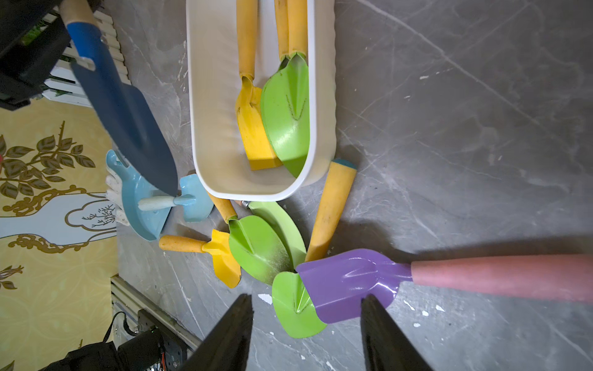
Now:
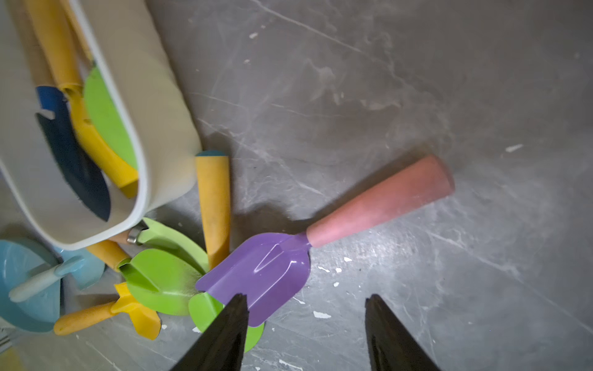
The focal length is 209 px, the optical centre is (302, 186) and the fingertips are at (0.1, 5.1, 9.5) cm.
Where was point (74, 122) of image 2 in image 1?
[239, 101]
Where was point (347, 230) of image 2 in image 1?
[461, 285]
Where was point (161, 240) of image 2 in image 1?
[265, 212]
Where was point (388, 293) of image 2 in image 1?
[474, 361]
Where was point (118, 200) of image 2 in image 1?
[246, 168]
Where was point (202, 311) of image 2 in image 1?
[284, 287]
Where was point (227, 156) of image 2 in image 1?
[356, 170]
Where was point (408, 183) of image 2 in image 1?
[558, 272]
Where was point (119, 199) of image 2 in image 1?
[247, 168]
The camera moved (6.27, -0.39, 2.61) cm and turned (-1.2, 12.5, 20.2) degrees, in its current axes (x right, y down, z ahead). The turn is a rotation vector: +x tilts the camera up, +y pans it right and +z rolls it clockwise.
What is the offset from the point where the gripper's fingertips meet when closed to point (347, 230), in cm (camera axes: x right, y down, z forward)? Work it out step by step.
Same point in image 1: (461, 285)
Lens distortion: small
With the camera's turn undone = (461, 285) rotated by (1.2, -12.5, -20.2) degrees = (417, 222)
Shift in x = 417 − 347 = 70 px
Pixels from centre = 417 − 302 = 115 px
Depth = (focal length × move right − pixels from centre × move ahead) ÷ shift = (209 × 6.27 − 115 × 2.61) ÷ 70 = (1310.43 − 300.15) ÷ 70 = 1010.28 ÷ 70 = 14.4 cm
Right of the camera ≈ 3.1 cm
Down from the camera ≈ 2.8 cm
From the fingertips = (right, down, depth) − fingertips = (3.1, 2.8, 14.4) − (0.1, 5.1, 9.5) = (3.0, -2.3, 4.9) cm
Between the fingers? no
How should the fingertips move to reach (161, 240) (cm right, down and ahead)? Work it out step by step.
Same point in image 1: (265, 212)
Lens distortion: small
With the camera's turn undone = (265, 212) rotated by (1.2, -12.5, -20.2) degrees = (228, 229)
Shift in x = 228 − 161 = 67 px
Pixels from centre = 228 − 302 = -74 px
Depth = (focal length × move right − pixels from centre × move ahead) ÷ shift = (209 × 6.27 − (-74) × 2.61) ÷ 67 = (1310.43 − (-193.14)) ÷ 67 = 1503.57 ÷ 67 = 22.4 cm
Right of the camera ≈ -15.2 cm
Down from the camera ≈ 5.5 cm
From the fingertips = (right, down, depth) − fingertips = (-15.2, 5.5, 22.4) − (0.1, 5.1, 9.5) = (-15.3, 0.4, 12.9) cm
Between the fingers? no
